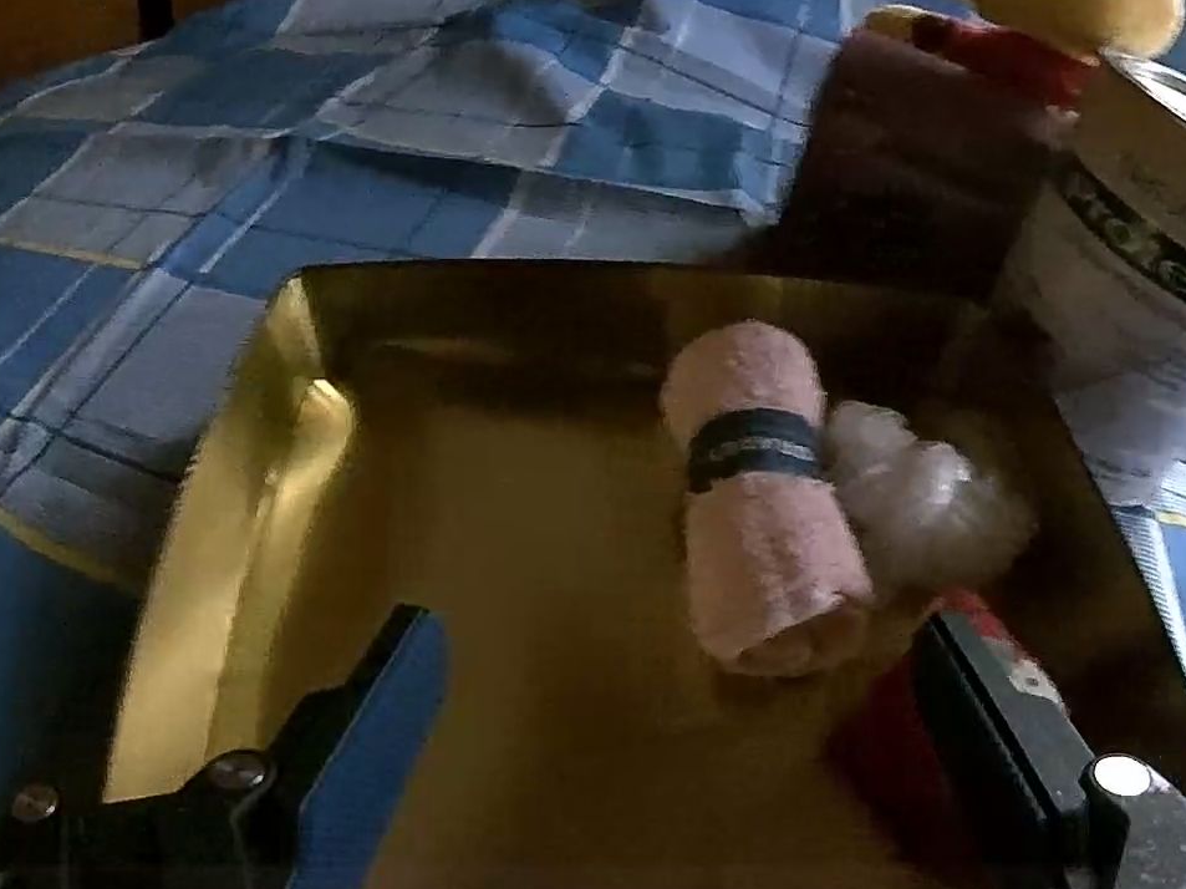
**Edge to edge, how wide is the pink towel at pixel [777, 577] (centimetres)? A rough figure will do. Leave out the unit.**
4

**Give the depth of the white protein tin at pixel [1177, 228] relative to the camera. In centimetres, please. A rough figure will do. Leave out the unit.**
22

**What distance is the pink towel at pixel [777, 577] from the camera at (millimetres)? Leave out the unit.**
197

